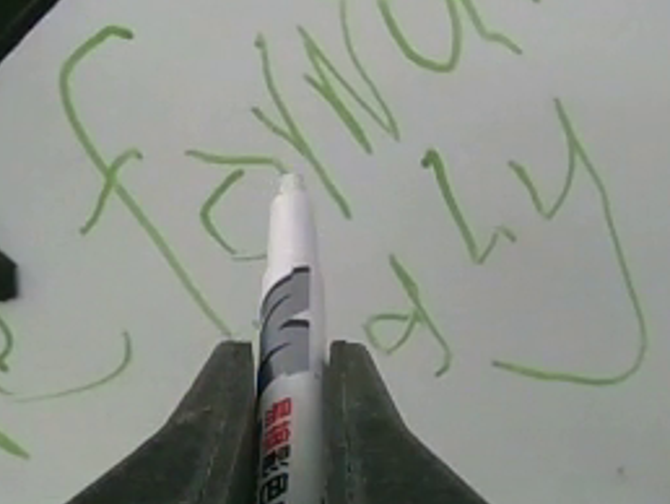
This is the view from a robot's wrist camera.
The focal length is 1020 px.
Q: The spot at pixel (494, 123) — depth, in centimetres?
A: About 33.9 centimetres from the camera.
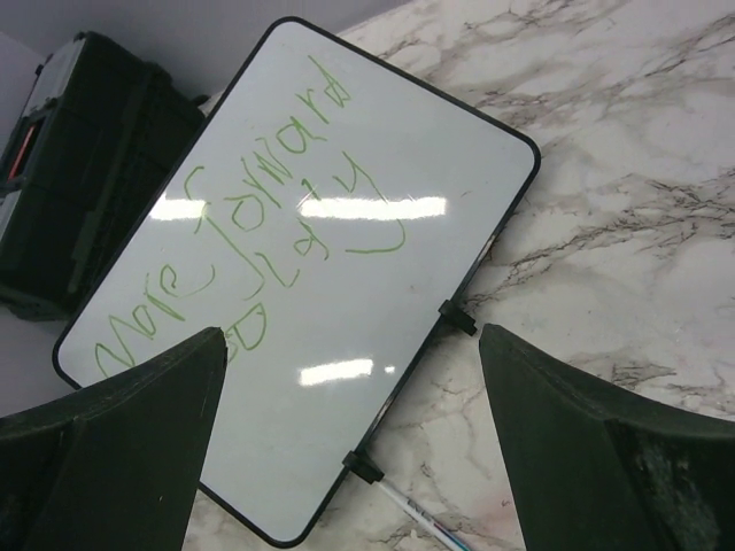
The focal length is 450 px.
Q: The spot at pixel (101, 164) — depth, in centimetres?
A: About 63.2 centimetres from the camera.
